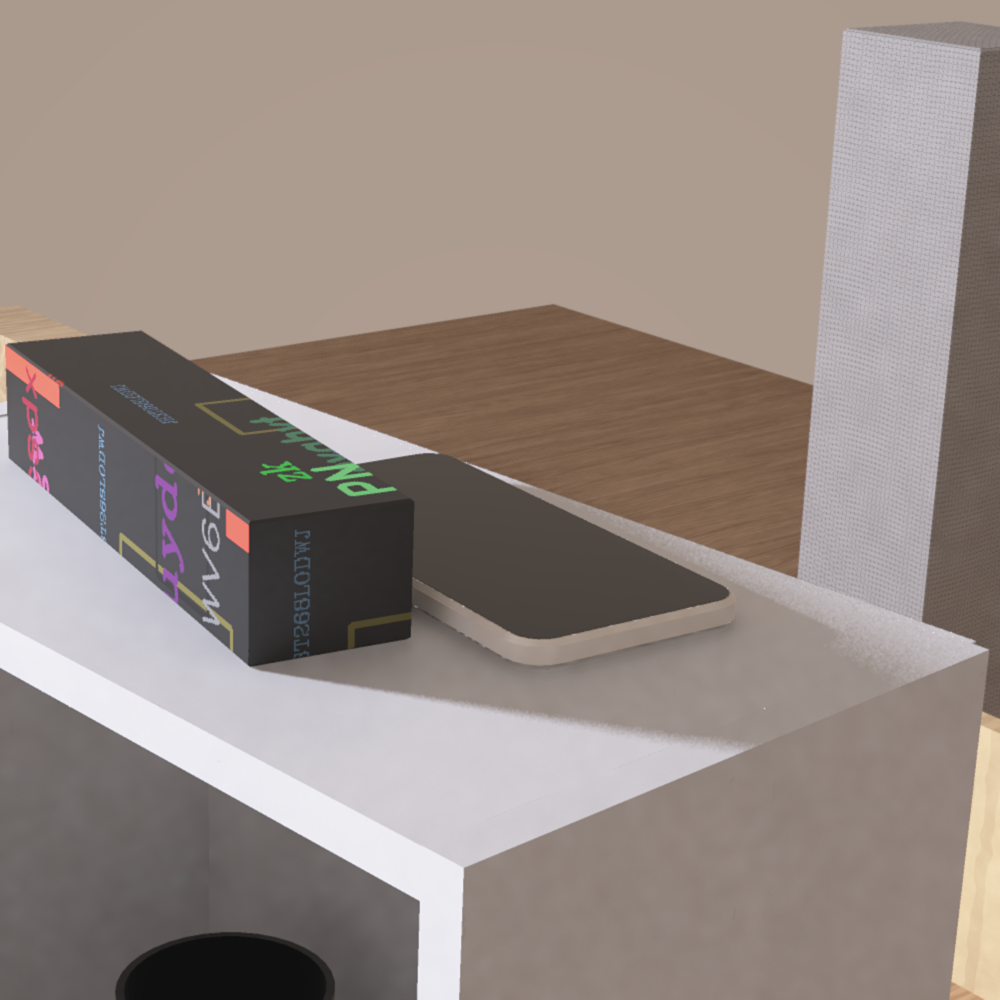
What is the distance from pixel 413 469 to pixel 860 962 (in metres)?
0.22

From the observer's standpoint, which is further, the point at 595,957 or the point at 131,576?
the point at 131,576

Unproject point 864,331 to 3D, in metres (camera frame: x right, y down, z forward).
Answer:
(0.570, -0.264, 3.489)

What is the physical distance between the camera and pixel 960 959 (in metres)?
1.61

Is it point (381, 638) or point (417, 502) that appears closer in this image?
point (381, 638)

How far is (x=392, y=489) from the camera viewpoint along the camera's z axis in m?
0.59

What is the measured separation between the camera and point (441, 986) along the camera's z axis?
48.8 cm

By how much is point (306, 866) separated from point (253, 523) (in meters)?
0.32

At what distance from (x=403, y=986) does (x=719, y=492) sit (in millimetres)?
4567

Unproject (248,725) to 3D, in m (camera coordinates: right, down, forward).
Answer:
(-0.061, 0.055, 0.541)

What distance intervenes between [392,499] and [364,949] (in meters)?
0.31

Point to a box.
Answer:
(213,496)

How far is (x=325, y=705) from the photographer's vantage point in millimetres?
554

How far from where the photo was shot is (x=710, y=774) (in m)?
0.53

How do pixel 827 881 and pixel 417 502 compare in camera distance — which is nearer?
pixel 827 881

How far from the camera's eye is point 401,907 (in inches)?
32.20

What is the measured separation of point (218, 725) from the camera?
54.1cm

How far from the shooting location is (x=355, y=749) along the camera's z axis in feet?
1.74
